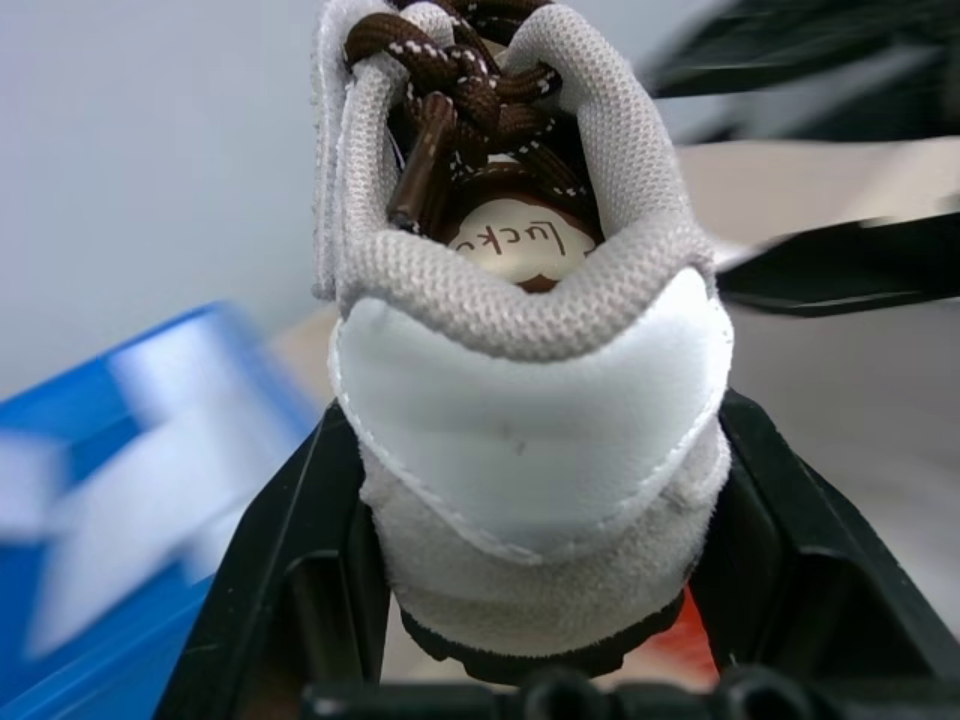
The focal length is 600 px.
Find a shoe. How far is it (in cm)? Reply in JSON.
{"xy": [531, 344], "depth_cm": 5.4}
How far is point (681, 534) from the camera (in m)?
0.06
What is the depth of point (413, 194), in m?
0.07
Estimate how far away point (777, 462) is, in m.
0.07
